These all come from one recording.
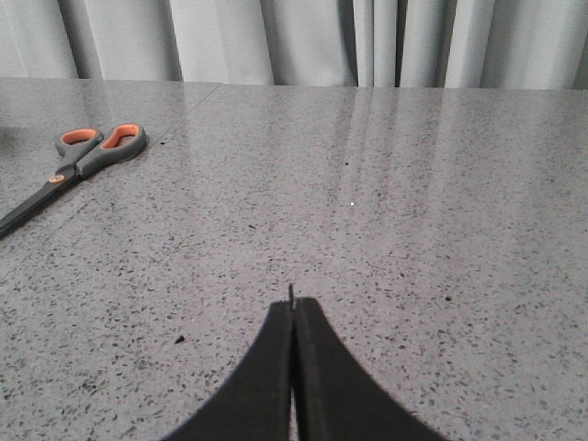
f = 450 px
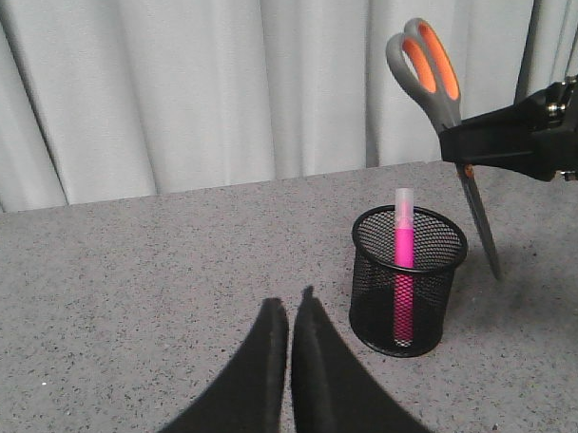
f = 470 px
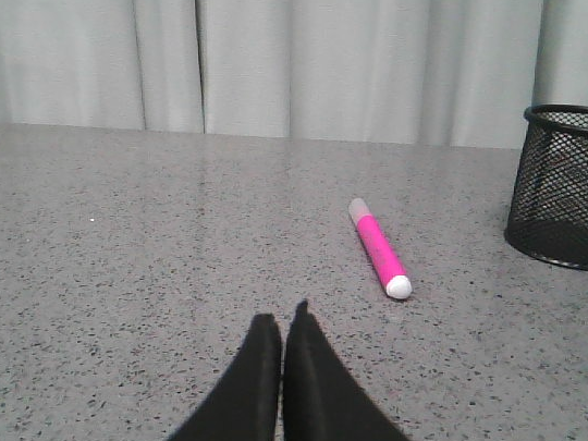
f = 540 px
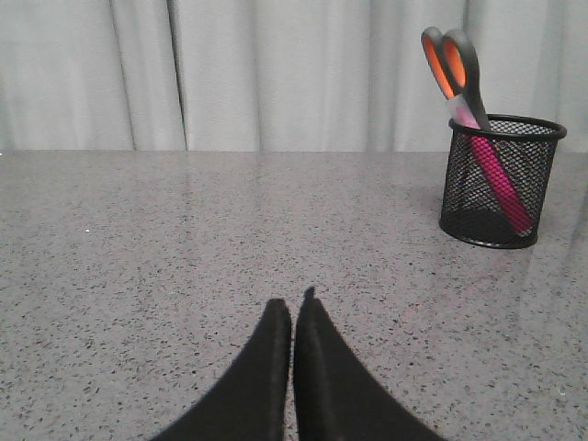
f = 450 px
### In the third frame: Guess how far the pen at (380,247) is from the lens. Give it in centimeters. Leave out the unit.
35.3

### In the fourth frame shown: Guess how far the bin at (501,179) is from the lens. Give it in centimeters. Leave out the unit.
35.9

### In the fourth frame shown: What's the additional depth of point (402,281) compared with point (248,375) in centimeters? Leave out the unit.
24.6

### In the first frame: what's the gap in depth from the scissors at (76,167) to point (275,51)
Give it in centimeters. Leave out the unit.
27.2

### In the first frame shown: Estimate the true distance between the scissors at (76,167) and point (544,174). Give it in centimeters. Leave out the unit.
36.6

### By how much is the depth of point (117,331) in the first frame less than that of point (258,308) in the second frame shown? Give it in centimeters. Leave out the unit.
22.7

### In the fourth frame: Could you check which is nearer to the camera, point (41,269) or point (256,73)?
point (41,269)

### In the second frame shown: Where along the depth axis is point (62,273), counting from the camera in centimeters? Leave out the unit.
47.9

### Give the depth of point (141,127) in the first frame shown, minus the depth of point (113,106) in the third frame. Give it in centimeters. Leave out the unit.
-20.6

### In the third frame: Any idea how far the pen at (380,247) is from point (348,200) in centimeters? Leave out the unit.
12.5

